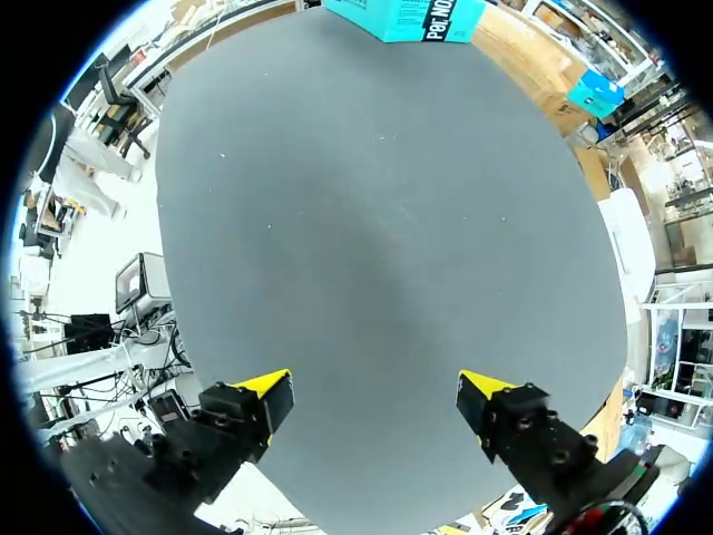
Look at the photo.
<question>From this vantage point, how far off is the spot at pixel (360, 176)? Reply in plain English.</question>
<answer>The depth is 23.7 centimetres.</answer>
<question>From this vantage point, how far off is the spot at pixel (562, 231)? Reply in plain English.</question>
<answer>The depth is 25.4 centimetres.</answer>
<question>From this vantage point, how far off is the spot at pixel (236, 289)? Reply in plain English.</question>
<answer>The depth is 22.1 centimetres.</answer>
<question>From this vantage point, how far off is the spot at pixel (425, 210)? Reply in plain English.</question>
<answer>The depth is 23.9 centimetres.</answer>
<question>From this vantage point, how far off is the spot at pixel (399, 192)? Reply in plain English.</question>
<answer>The depth is 23.9 centimetres.</answer>
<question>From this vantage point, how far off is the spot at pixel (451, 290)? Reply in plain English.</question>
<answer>The depth is 23.6 centimetres.</answer>
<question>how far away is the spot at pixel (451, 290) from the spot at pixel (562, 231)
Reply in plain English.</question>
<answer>Approximately 21.5 centimetres.</answer>
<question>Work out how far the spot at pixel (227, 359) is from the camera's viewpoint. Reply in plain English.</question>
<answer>It's about 21.6 centimetres away.</answer>
